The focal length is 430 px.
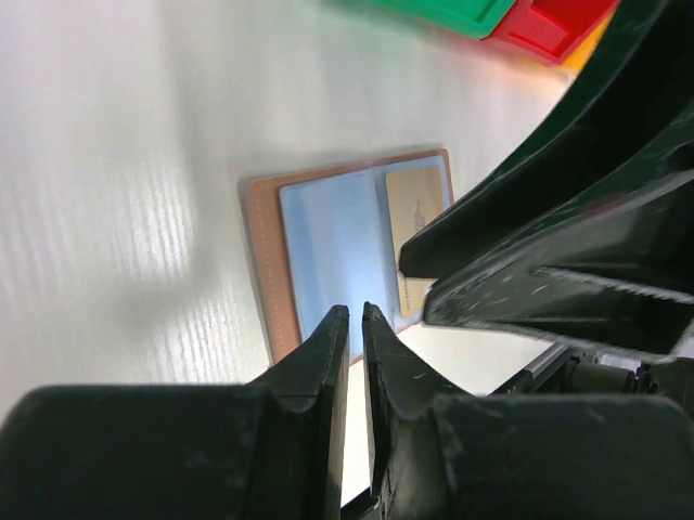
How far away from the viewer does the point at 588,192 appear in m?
0.117

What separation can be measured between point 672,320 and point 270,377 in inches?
4.92

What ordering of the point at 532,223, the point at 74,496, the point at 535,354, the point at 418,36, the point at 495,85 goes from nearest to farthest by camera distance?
the point at 74,496, the point at 532,223, the point at 418,36, the point at 495,85, the point at 535,354

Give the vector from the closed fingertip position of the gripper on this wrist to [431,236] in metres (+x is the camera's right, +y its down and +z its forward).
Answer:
(0.027, -0.028, 0.002)

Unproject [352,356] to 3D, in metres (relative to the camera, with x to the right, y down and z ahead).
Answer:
(0.000, 0.051, 0.223)

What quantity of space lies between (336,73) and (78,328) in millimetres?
160

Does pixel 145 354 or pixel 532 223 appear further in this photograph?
pixel 145 354

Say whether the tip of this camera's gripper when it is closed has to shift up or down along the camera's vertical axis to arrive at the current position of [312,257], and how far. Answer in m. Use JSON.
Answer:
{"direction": "up", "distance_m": 0.021}

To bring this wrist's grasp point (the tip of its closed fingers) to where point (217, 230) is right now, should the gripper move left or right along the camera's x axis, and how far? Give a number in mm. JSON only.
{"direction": "left", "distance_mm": 56}

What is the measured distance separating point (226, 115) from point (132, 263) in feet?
0.227

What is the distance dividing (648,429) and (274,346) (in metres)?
0.174

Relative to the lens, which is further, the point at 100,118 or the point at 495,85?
the point at 495,85

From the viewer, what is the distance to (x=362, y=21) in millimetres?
222

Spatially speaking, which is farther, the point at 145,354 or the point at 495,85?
the point at 495,85

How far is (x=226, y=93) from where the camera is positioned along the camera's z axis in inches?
6.71

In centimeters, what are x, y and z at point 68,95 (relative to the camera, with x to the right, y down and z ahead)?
(-9.0, -5.2, 13.3)

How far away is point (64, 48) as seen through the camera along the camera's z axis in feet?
0.430

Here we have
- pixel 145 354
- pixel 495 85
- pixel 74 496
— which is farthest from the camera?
pixel 495 85

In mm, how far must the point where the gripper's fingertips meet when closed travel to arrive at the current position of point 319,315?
60

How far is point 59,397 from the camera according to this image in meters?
0.034

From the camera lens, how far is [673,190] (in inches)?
4.56

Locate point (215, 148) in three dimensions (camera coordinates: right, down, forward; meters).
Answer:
(-0.055, -0.045, 0.169)

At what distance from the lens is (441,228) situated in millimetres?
150

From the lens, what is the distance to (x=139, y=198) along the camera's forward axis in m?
0.150

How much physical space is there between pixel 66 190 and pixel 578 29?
0.356 meters

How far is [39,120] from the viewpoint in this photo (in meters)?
0.128

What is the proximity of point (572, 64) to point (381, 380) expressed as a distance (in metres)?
0.369
